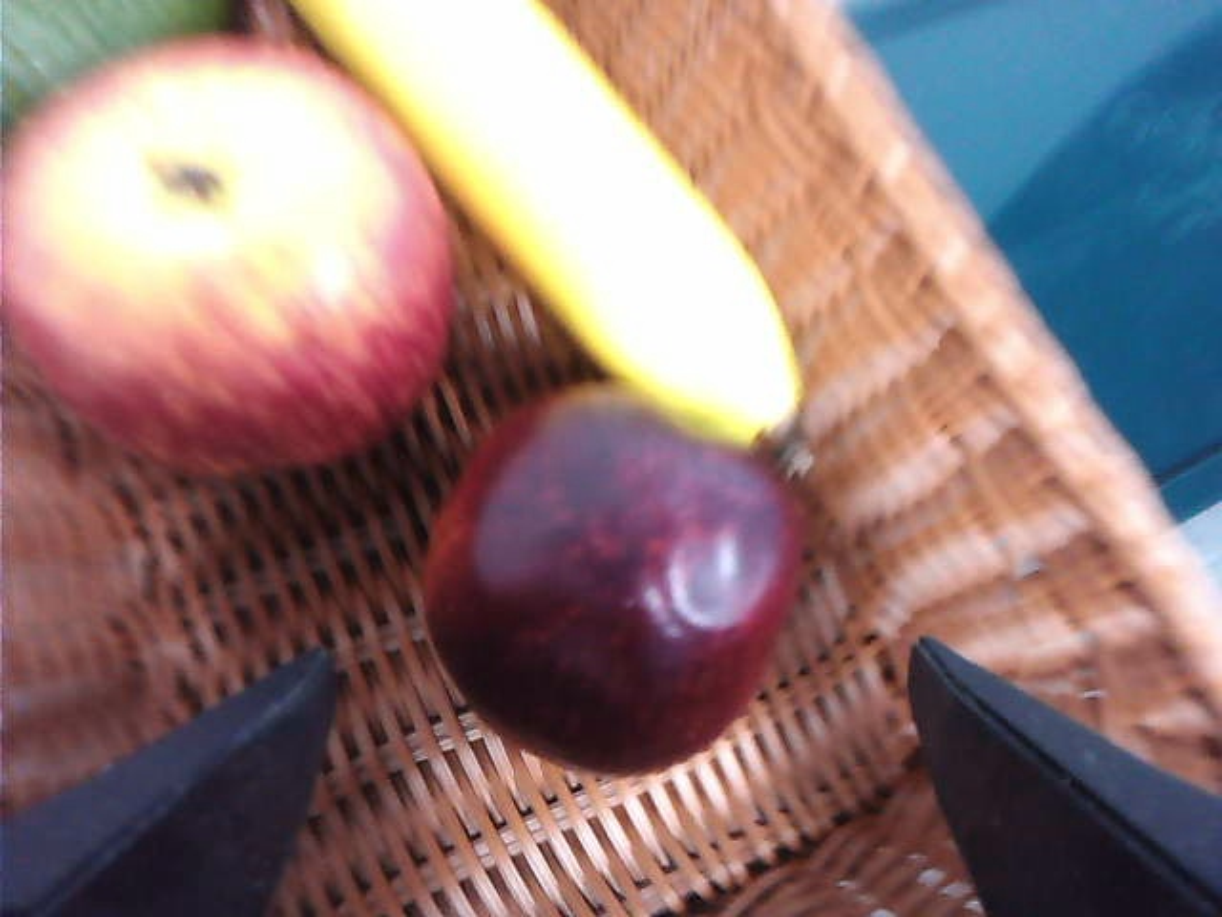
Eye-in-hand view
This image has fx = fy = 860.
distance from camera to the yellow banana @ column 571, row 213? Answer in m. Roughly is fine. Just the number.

0.16

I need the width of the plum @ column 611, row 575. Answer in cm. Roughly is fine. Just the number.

6

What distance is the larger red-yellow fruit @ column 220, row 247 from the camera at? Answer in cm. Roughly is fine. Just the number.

12

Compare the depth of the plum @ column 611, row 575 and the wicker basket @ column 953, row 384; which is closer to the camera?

plum

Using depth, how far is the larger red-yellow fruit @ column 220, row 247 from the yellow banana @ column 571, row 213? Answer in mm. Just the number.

62

